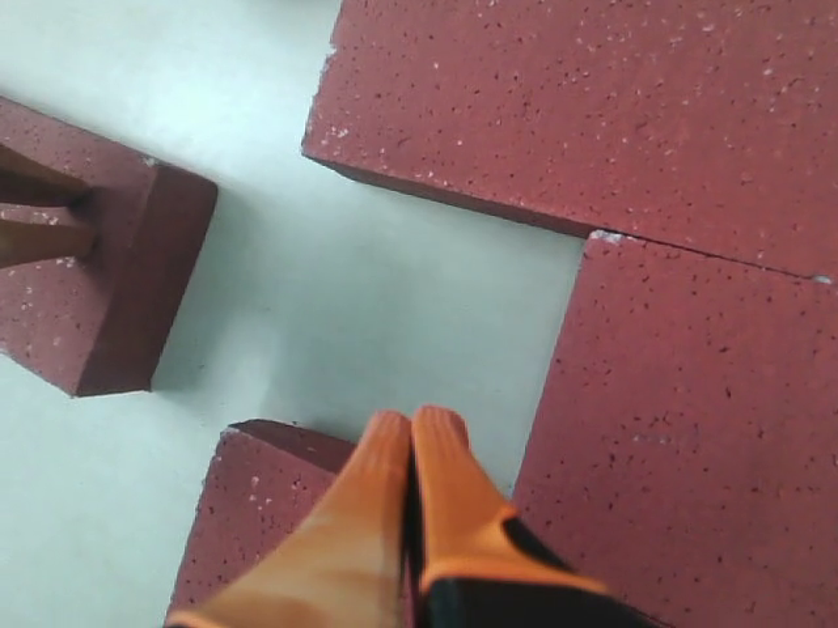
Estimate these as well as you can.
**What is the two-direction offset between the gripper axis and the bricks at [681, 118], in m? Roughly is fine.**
0.09 meters to the right, 0.05 meters up.

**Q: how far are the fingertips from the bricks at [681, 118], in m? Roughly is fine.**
About 0.16 meters.

